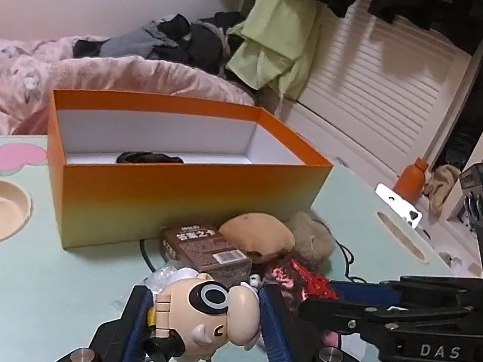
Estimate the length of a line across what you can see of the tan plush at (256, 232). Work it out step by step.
Physical size ≈ 4.4 cm
Opposite edges: (237, 216), (282, 254)
Size in the image = sqrt((282 - 237)^2 + (254 - 216)^2) = 59 px
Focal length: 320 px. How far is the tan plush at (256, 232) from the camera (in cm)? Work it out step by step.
Depth = focal length * physical size / size in the image = 320 * 4.4 / 59 = 23.9 cm
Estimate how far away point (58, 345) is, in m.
0.151
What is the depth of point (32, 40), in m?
1.089
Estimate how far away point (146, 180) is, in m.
0.198
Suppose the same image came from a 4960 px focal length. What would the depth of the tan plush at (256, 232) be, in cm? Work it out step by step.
Depth = focal length * physical size / size in the image = 4960 * 4.4 / 59 = 369.9 cm
